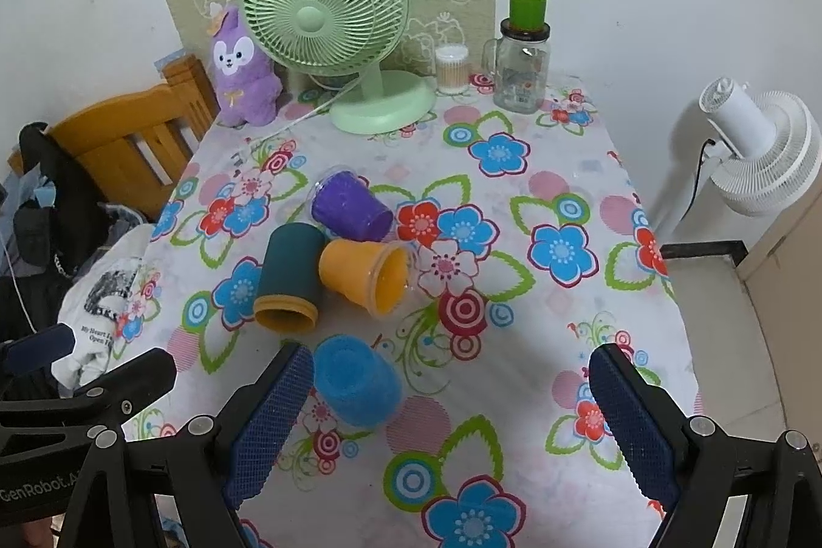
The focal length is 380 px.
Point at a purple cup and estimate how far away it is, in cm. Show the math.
Pixel: (350, 203)
Edge pixels: (333, 233), (369, 190)
Span in the image = √((369 - 333)² + (233 - 190)²) = 56 px
Actual span ≈ 6.1 cm
Distance = focal length · actual span / span in the image = 380 · 6.1 / 56 = 41.4 cm
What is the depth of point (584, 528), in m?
0.240
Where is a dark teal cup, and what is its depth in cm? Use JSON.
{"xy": [290, 276], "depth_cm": 33.9}
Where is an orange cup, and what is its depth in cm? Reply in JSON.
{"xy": [365, 276], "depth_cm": 32.2}
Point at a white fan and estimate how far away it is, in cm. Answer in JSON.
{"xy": [757, 152], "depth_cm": 52.6}
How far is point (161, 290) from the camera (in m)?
0.393
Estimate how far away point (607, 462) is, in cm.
27.4
